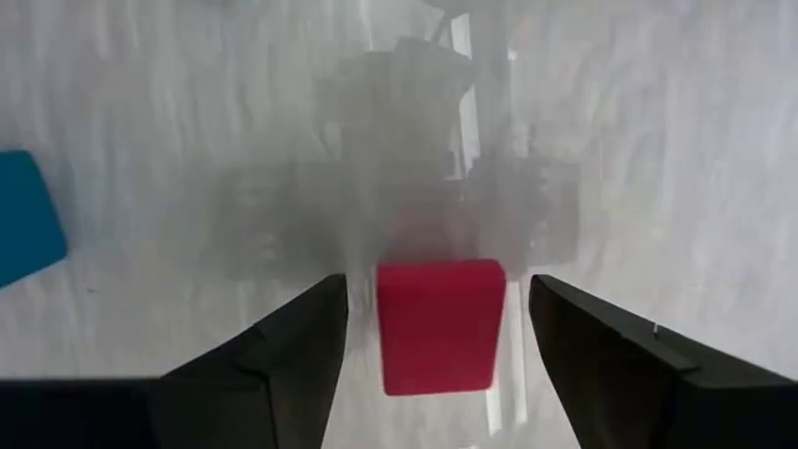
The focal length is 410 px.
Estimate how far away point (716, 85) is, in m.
0.11
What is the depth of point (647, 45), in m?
0.11
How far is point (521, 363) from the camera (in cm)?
13.1
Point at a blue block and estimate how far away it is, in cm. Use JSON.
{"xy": [25, 237], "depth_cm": 10.0}
